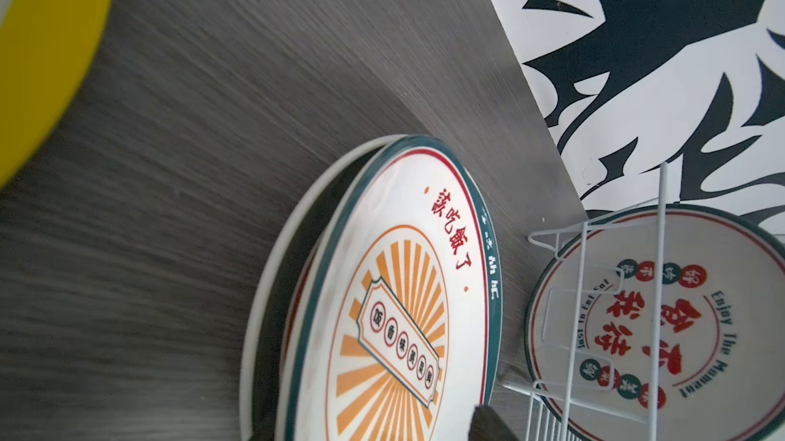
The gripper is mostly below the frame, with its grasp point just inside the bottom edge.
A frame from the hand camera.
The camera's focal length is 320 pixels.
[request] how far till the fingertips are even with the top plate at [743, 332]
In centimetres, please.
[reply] roughly 11.0 cm
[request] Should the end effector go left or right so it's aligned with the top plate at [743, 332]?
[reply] right
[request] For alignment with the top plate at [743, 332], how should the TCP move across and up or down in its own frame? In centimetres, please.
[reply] 25.4 cm right / 6.3 cm down
